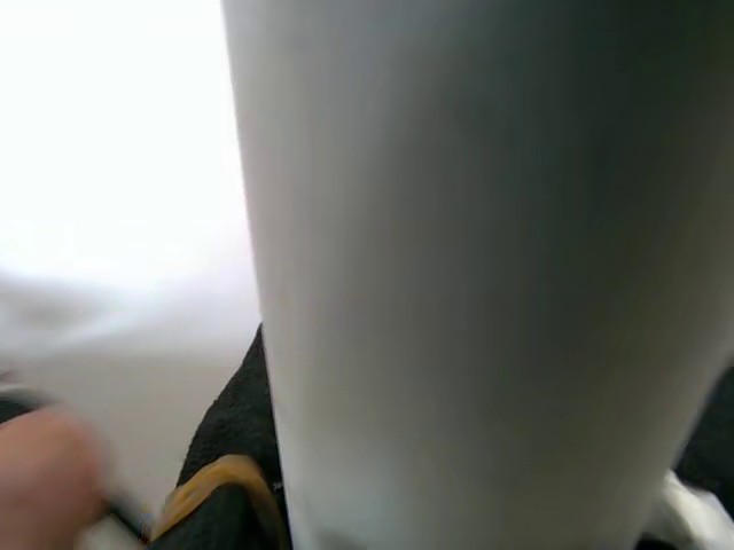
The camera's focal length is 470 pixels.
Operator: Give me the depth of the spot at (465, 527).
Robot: 65 millimeters
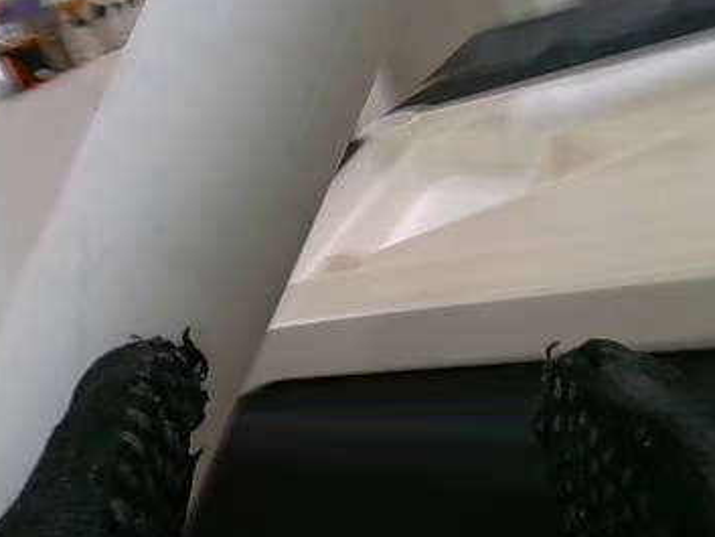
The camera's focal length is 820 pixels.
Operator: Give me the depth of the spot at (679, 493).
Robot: 68 millimeters
